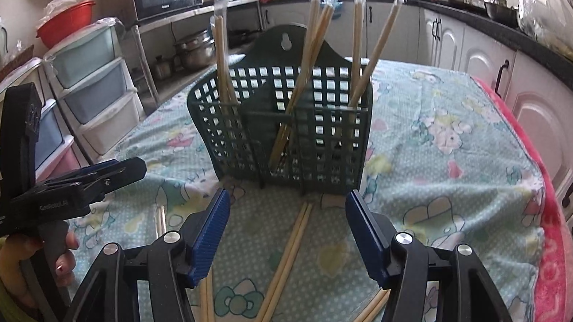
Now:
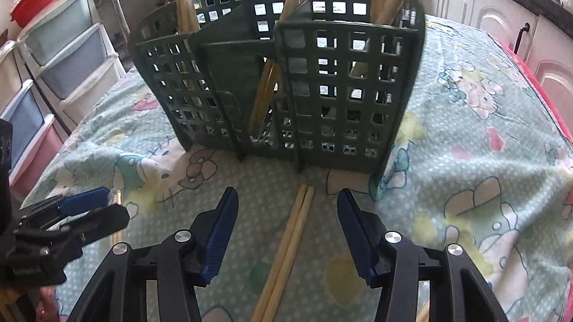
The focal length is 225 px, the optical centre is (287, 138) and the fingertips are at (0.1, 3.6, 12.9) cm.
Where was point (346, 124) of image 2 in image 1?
[332, 163]
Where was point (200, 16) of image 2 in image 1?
[233, 82]
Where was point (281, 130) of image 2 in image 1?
[291, 167]
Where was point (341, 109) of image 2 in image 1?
[328, 154]
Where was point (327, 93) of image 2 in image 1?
[320, 145]
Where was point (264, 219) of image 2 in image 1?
[279, 224]
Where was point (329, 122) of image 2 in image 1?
[322, 162]
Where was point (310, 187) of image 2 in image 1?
[309, 204]
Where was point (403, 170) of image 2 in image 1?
[371, 192]
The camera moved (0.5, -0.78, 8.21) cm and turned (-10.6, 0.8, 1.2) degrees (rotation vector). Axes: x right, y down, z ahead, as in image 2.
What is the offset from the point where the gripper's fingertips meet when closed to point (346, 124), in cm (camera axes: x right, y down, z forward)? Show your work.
In image 1: (332, 163)
Lens distortion: too large to triangulate
Estimated depth ≈ 12.3 cm
Right of the camera = (x − centre x) × depth / focal length = (346 − 287) × 12.3 / 225 = 3.2 cm
Down from the camera = (y − centre y) × depth / focal length = (124 − 138) × 12.3 / 225 = -0.8 cm
Offset = (right, down, depth) − fingertips = (3.2, -0.8, 12.3) − (0.1, 3.6, 12.9) = (3.1, -4.4, -0.6) cm
Would the fingertips close on that exact spot? no
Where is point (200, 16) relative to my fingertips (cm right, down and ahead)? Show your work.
In image 1: (233, 82)
Lens distortion: too large to triangulate
Estimated depth ≈ 16.7 cm
Right of the camera ≈ -7.8 cm
Down from the camera ≈ -10.8 cm
Offset = (right, down, depth) − fingertips = (-7.8, -10.8, 16.7) − (0.1, 3.6, 12.9) = (-7.9, -14.4, 3.8) cm
Would the fingertips close on that exact spot? no
